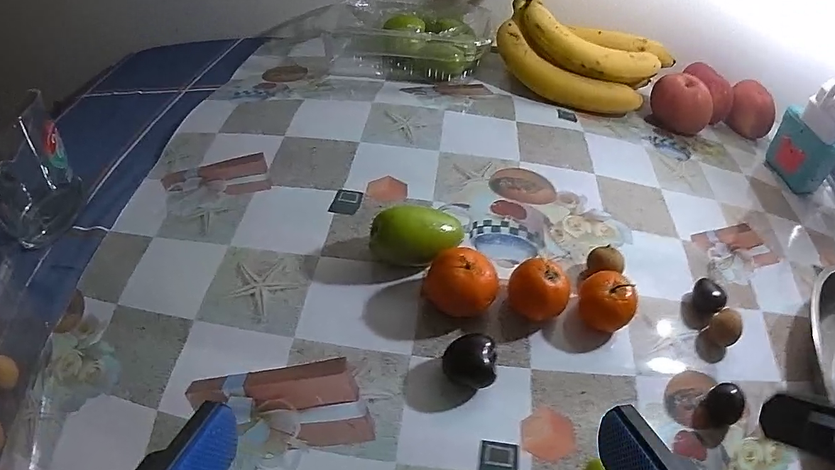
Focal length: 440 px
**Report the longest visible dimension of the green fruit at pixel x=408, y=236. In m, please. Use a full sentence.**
End to end, the green fruit at pixel x=408, y=236 spans about 0.054 m.

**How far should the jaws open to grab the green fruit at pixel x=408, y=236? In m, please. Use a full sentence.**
The span of the green fruit at pixel x=408, y=236 from edge to edge is 0.036 m.

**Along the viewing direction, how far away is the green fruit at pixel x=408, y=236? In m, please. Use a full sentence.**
The depth of the green fruit at pixel x=408, y=236 is 0.250 m.

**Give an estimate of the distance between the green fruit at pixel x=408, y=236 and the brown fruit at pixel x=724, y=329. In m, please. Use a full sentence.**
The brown fruit at pixel x=724, y=329 lies at a distance from the green fruit at pixel x=408, y=236 of about 0.214 m.

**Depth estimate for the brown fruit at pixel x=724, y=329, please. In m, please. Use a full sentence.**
The camera is separated from the brown fruit at pixel x=724, y=329 by 0.231 m.

